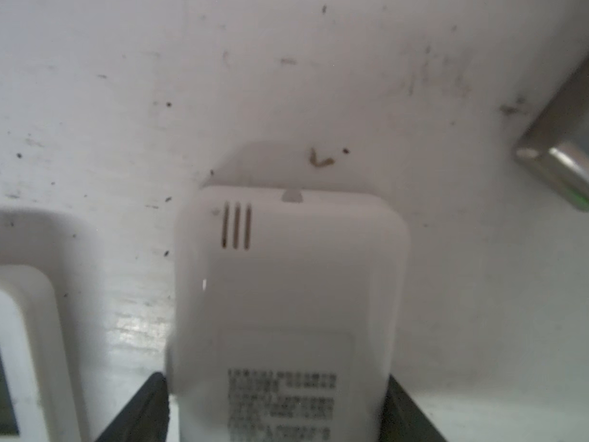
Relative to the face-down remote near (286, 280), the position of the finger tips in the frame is lower.
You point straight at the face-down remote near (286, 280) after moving 0.2 in right and 1.6 in up.
